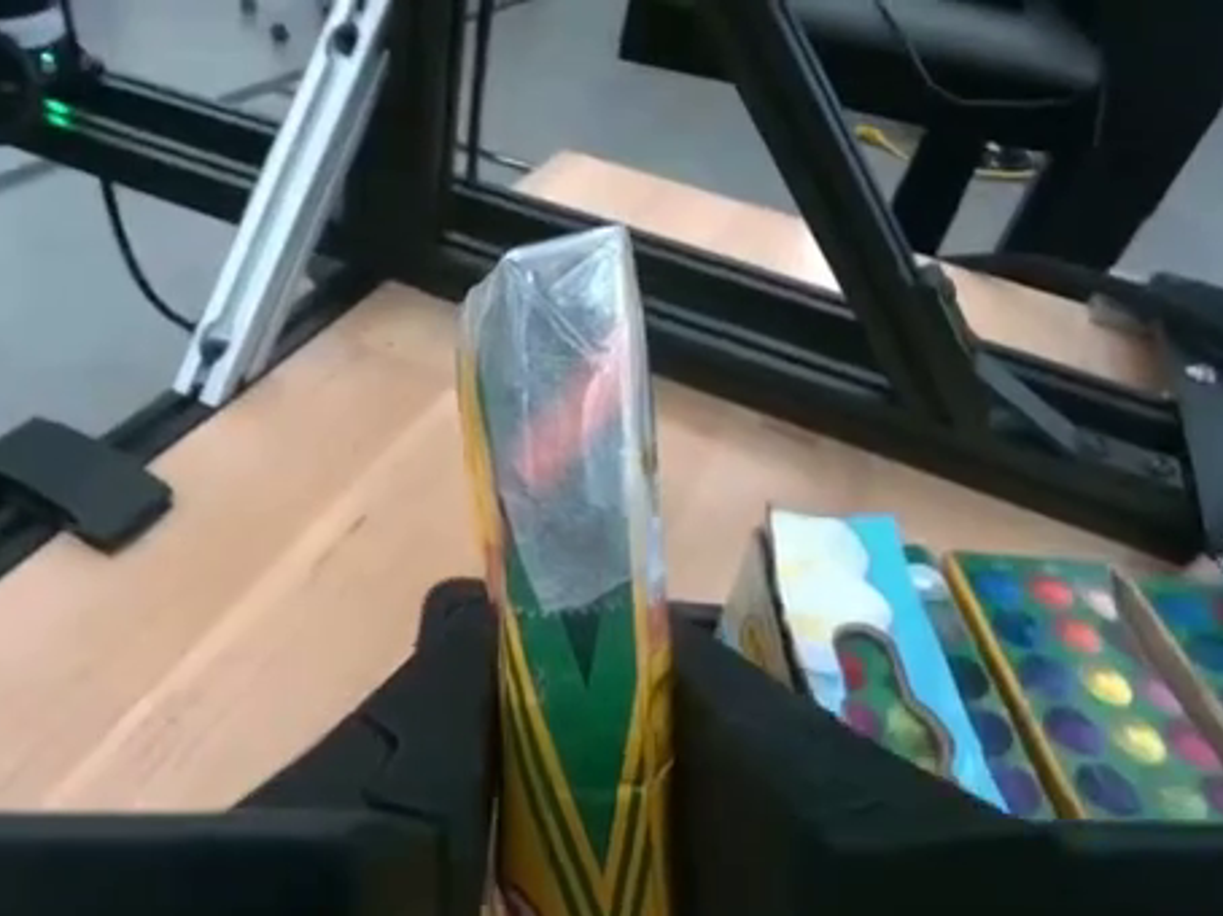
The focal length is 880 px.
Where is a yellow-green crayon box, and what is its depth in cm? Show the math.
Position in the image: (572, 513)
Opposite edges: (492, 604), (664, 597)
Size in the image = √((664 - 492)² + (604 - 597)²) = 172 px
Actual size ≈ 1.6 cm
Distance = focal length · actual size / size in the image = 880 · 1.6 / 172 = 8.2 cm
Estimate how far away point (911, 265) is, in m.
0.28
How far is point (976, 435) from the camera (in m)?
0.30
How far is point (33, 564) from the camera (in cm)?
24.0
